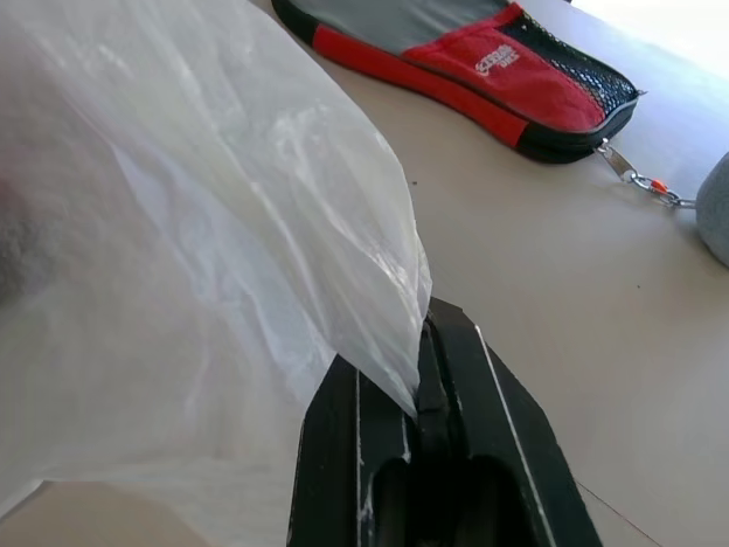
please estimate depth for the surface at (369, 397)
Give it in cm. A rough figure will do. Tell me briefly.

Roughly 6 cm from the viewpoint.

please estimate depth for the surface at (445, 90)
Give it in cm. A rough figure will do. Tell me briefly.

Roughly 28 cm from the viewpoint.

please estimate depth for the surface at (12, 272)
Give it in cm. A rough figure will do. Tell me briefly.

Roughly 15 cm from the viewpoint.

please estimate depth for the surface at (388, 41)
Give it in cm. A rough figure will do. Tell me briefly.

Roughly 28 cm from the viewpoint.

please estimate depth for the surface at (479, 345)
Give it in cm. A rough figure will do. Tell me briefly.

Roughly 7 cm from the viewpoint.

please estimate depth for the surface at (28, 279)
Give it in cm. A rough figure will do. Tell me briefly.

Roughly 15 cm from the viewpoint.

